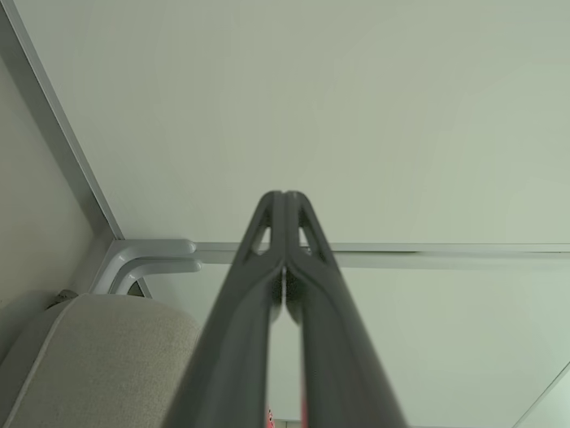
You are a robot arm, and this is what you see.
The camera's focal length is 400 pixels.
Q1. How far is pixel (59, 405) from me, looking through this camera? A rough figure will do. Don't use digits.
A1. twenty-two inches

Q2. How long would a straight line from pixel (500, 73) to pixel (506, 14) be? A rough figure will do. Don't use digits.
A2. three inches

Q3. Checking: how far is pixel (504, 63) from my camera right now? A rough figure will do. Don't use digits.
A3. twenty-three inches

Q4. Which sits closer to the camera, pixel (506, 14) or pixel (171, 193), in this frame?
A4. pixel (506, 14)

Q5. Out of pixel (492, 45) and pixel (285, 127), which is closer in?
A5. pixel (492, 45)

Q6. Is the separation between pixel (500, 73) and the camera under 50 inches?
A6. yes

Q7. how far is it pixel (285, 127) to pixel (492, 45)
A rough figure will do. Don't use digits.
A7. thirteen inches

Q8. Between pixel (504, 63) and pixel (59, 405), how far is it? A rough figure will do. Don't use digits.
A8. thirty-two inches

